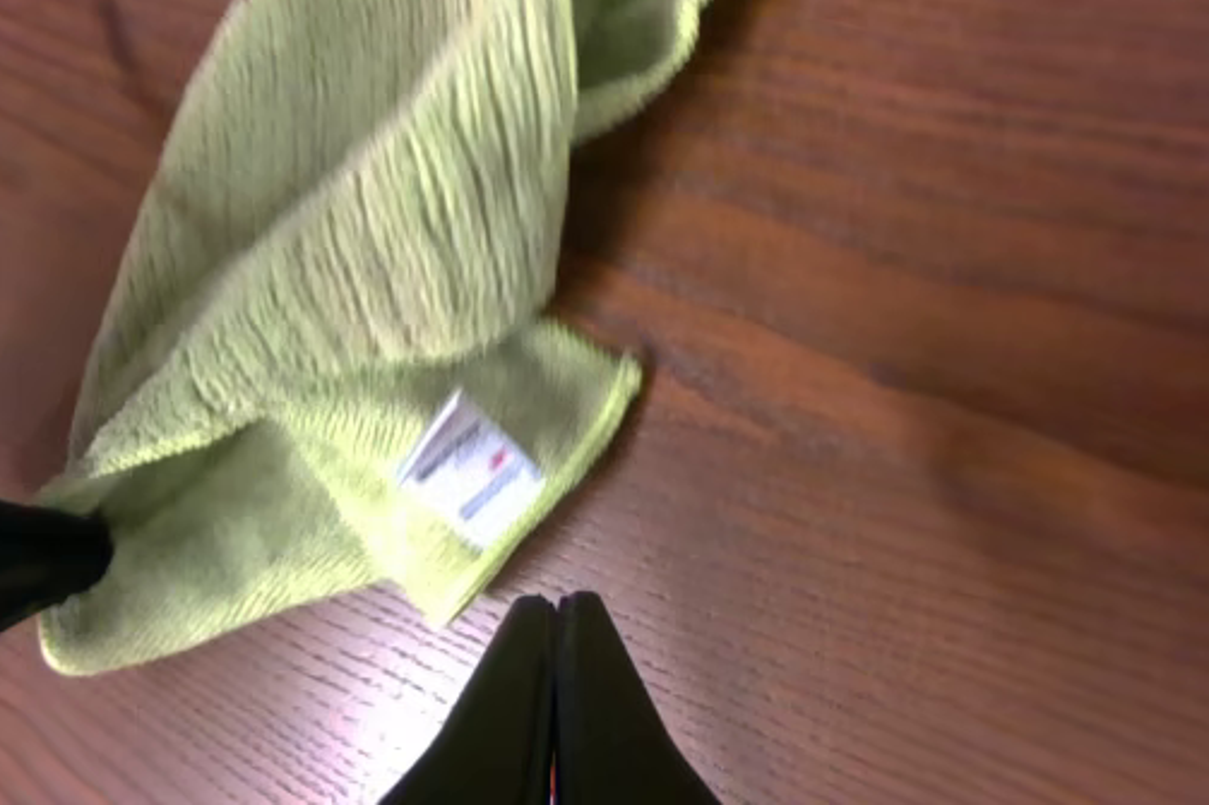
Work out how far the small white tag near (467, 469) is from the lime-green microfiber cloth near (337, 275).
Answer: 0.053 m
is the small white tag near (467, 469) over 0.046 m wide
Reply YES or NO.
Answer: NO
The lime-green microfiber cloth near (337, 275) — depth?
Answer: 0.172 m
